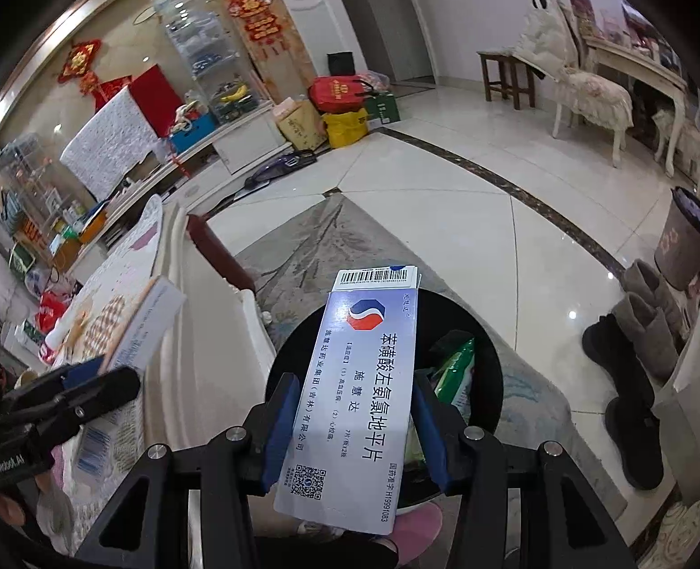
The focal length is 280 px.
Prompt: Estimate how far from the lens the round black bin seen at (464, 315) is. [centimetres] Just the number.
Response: 23.5

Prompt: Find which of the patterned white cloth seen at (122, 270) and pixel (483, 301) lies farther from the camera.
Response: pixel (483, 301)

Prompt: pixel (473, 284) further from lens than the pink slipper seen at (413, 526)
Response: yep

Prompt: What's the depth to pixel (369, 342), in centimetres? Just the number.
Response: 11.8

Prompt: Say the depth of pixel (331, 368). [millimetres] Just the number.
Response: 113

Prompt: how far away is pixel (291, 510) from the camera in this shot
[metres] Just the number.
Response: 0.074

